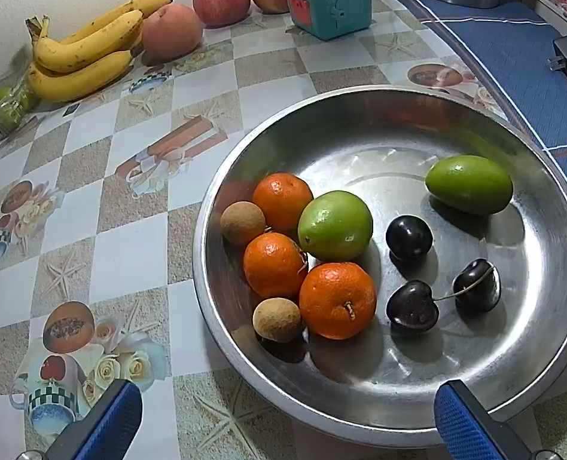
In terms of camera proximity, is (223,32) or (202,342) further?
(223,32)

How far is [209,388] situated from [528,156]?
0.832ft

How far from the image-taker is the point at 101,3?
1.392ft

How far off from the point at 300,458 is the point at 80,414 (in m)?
0.149

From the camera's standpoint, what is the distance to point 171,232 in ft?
0.843

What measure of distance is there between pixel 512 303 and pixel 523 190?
0.267ft

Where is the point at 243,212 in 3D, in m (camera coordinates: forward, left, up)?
(0.209, 0.023, 0.010)

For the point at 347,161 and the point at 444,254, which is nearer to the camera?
the point at 444,254

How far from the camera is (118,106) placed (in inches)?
14.36

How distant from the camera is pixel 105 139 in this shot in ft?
1.112

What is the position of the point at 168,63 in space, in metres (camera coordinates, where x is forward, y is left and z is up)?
(0.395, 0.136, 0.205)

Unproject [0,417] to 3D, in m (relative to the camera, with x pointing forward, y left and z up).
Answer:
(0.198, 0.228, -0.139)

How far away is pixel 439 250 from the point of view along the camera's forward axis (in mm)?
212

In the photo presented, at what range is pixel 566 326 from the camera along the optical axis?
145mm

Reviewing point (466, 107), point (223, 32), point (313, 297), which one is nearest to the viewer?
point (313, 297)

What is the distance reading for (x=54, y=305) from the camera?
0.243 metres

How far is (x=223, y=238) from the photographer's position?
0.217m

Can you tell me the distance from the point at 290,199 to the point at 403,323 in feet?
0.316

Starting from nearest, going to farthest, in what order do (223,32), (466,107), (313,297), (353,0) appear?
(313,297), (466,107), (353,0), (223,32)

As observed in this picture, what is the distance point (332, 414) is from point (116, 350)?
0.150 m

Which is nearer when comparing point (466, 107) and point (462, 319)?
point (462, 319)

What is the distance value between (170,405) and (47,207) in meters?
0.238

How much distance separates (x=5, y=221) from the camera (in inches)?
12.39
